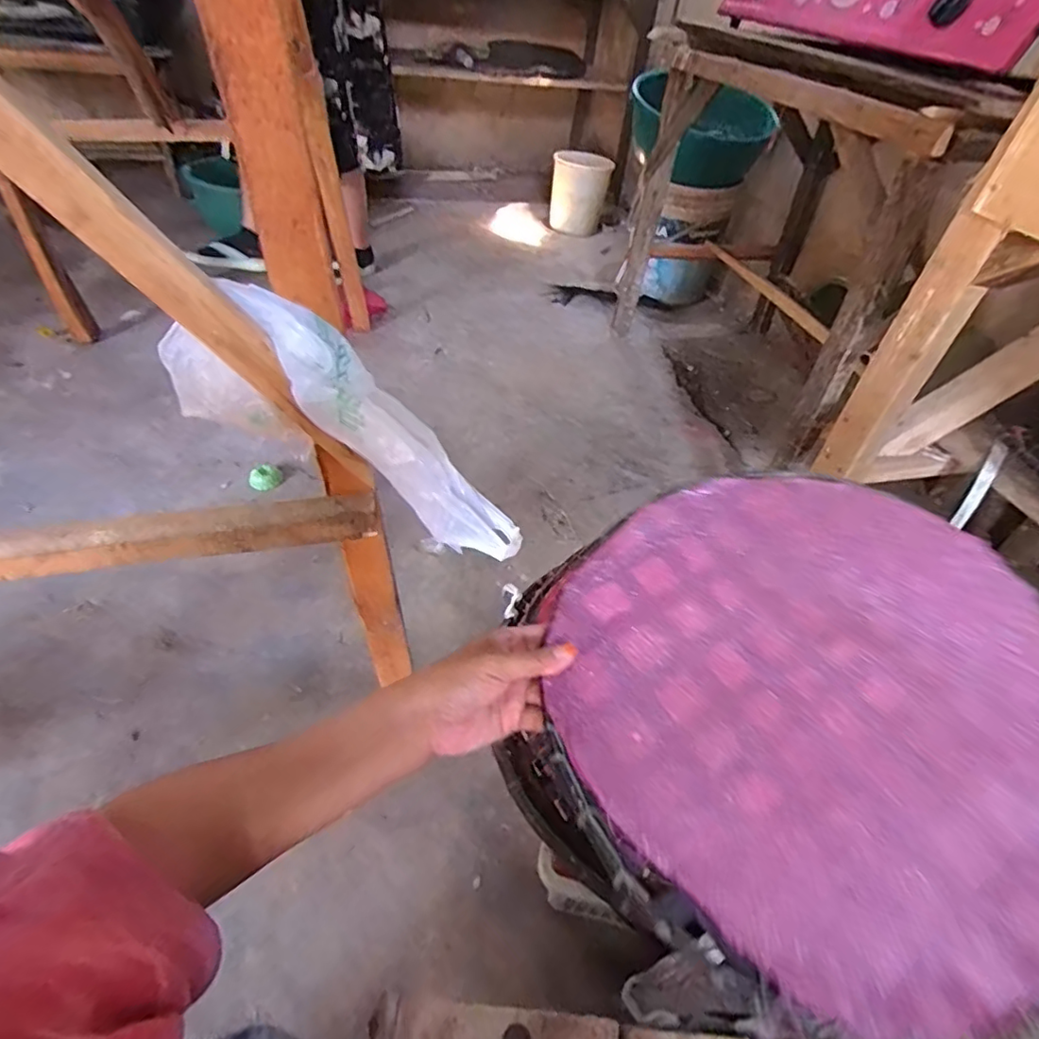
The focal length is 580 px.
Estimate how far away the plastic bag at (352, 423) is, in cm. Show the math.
Opposite edges: (158, 345), (519, 528)
Physical size ≈ 27.8 cm
Size in pixels = √((519 − 158)² + (528 − 345)²) = 405 px
Distance from the camera = focal length × physical size ÷ size in pixels = 580 × 27.8 ÷ 405 = 39.8 cm
